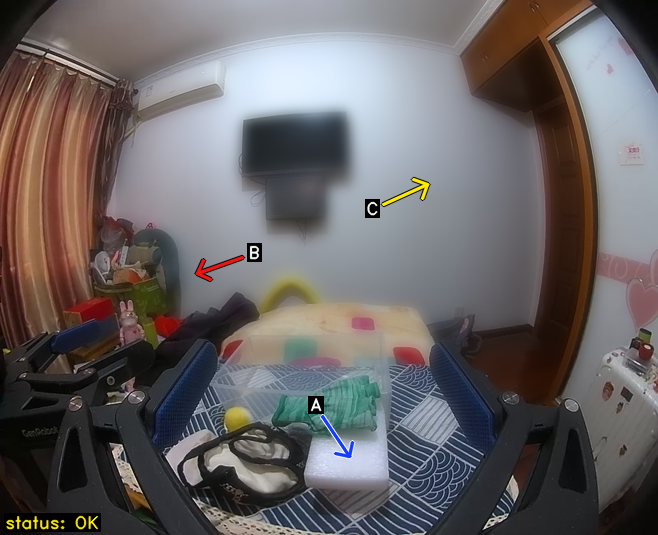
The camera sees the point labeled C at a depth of 159.5 centimeters.
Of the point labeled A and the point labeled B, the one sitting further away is the point labeled B.
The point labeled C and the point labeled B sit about 180.9 centimeters from each other.
